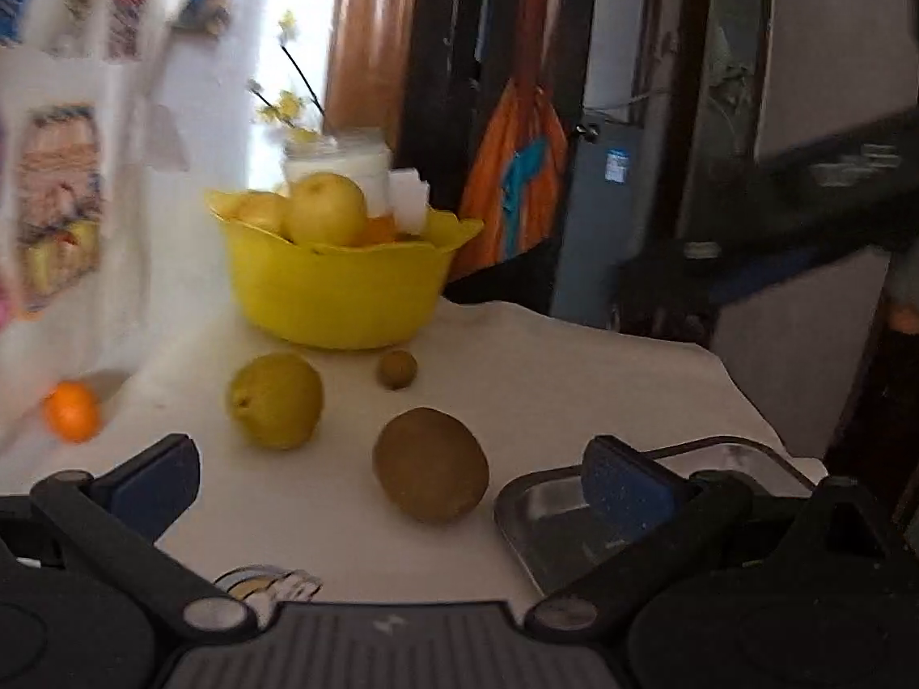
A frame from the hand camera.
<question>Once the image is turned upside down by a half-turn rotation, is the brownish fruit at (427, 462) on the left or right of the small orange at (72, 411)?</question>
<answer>left</answer>
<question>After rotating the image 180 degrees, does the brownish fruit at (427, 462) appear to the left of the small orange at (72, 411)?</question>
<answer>yes</answer>
